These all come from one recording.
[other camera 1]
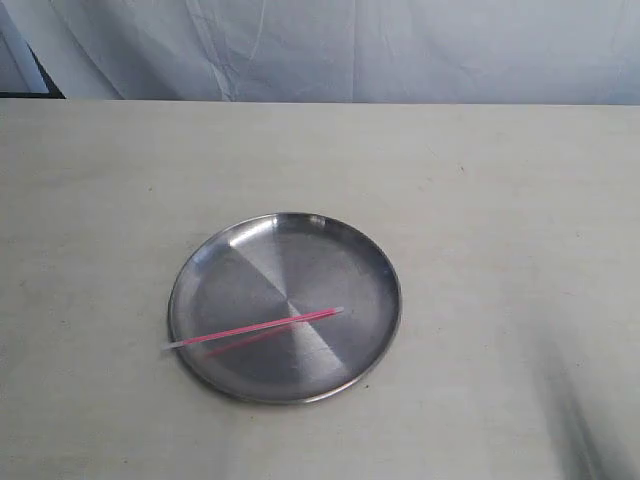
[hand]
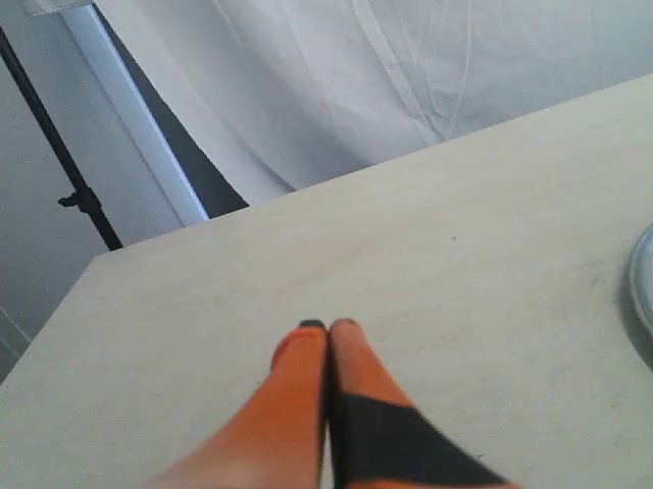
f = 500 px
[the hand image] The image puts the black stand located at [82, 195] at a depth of 76.2 cm.
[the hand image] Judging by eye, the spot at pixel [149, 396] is 42.1 cm from the camera.
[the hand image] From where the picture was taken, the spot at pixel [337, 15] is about 70.4 cm away.
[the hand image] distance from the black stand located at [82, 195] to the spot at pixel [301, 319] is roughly 48.8 cm
